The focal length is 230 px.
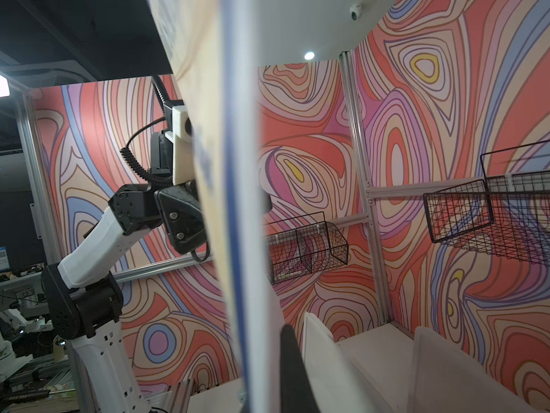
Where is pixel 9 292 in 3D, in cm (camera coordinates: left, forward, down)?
(87.9, 79.9, 26.5)

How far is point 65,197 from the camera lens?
28.13 inches

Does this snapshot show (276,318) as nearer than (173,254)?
Yes

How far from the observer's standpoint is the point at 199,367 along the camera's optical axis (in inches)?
30.99

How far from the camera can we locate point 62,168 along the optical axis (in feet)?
2.335

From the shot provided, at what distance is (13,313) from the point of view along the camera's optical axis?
3.320 ft

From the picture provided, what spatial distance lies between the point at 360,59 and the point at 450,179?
504 mm

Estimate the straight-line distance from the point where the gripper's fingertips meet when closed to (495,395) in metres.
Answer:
0.281

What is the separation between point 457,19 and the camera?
0.493 metres

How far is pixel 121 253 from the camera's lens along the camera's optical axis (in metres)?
0.424

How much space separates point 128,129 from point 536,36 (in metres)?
0.978

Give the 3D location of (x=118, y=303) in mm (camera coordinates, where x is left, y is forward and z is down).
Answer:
(309, 470, 180)

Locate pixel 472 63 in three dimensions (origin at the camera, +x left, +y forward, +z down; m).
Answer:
(-0.425, 0.478, -0.285)

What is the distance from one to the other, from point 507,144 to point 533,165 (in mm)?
57

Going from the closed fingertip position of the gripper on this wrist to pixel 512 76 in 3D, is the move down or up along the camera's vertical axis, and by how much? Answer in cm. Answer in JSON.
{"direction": "up", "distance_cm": 27.9}

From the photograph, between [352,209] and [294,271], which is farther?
[352,209]

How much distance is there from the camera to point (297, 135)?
84.6 cm

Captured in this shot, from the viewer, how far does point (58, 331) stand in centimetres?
43.1

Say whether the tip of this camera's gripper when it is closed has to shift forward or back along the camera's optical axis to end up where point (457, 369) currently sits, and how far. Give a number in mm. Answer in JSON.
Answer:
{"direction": "forward", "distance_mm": 168}

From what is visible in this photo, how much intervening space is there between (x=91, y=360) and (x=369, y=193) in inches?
34.39

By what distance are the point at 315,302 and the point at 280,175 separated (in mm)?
459

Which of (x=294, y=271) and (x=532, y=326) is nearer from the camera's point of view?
(x=532, y=326)

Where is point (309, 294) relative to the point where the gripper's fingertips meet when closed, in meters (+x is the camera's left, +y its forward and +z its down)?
(-0.126, 0.761, 0.253)

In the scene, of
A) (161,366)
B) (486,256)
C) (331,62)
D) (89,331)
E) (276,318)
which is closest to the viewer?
(276,318)

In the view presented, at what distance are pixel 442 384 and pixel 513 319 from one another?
1.228ft

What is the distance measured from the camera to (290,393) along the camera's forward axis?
0.062 meters

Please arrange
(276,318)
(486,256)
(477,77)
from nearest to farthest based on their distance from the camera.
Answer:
(276,318)
(477,77)
(486,256)
